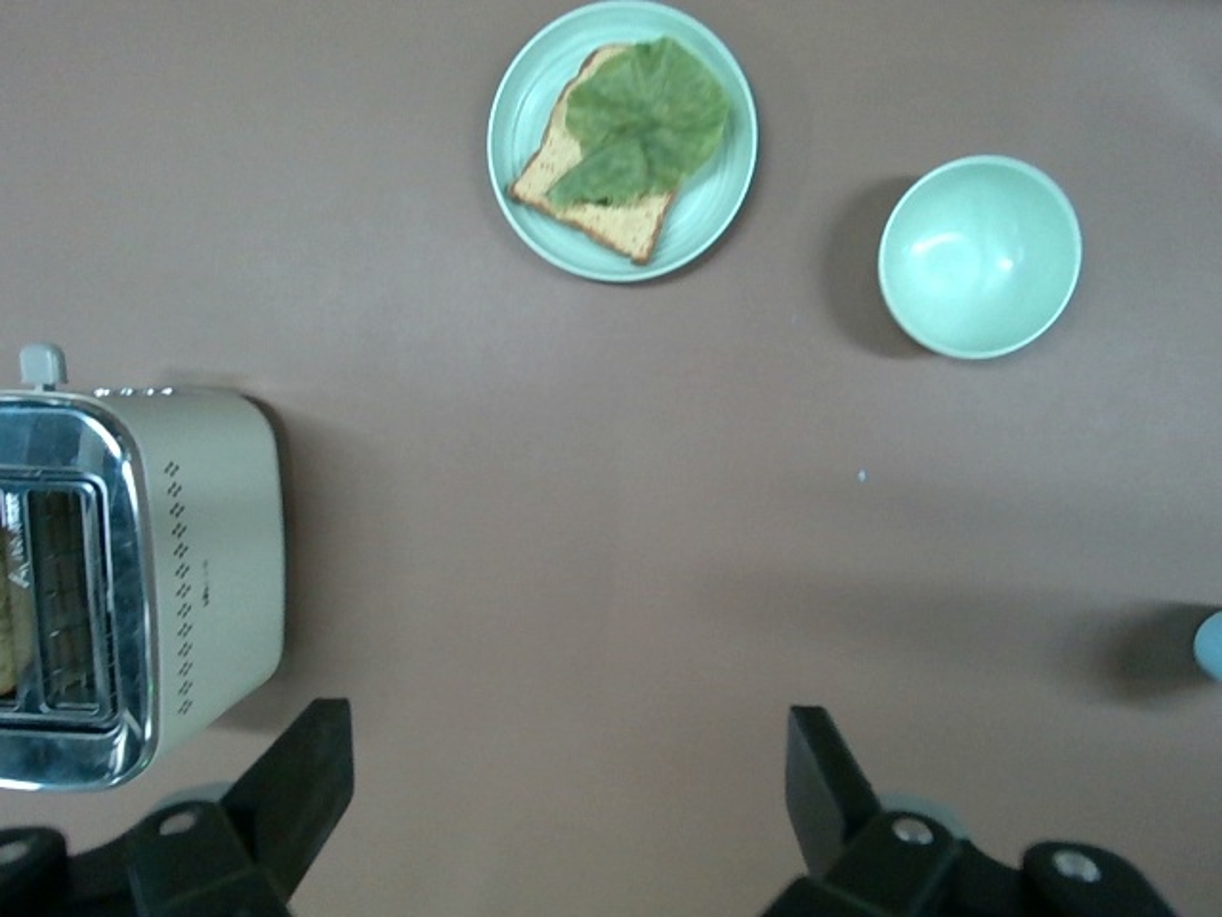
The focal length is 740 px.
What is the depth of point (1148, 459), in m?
0.561
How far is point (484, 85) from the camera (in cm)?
56.8
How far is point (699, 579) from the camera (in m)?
0.596
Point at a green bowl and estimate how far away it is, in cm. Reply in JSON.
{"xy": [980, 256], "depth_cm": 54.1}
